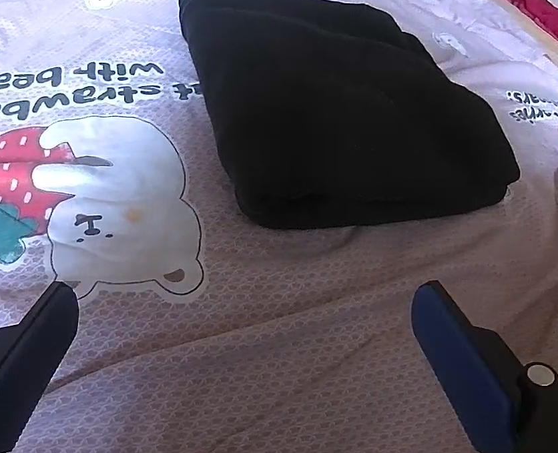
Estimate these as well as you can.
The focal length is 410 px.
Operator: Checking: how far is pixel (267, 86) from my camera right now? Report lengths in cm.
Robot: Its depth is about 22.2 cm.
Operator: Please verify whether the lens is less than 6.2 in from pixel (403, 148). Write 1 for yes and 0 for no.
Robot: 0
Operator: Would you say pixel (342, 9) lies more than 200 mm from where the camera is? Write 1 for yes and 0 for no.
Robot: 1
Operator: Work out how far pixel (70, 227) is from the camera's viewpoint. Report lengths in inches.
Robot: Roughly 7.5 in.
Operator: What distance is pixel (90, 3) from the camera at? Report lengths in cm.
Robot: The depth is 33.3 cm.
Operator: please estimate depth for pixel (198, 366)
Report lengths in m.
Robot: Somewhere near 0.161 m.
